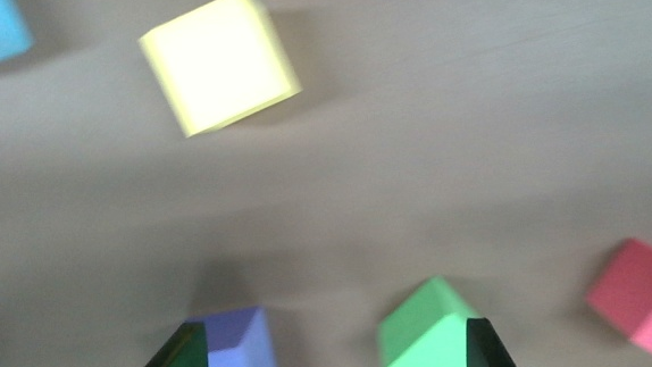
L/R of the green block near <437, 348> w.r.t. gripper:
Right
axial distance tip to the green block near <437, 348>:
107 mm
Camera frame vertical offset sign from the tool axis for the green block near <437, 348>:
Down
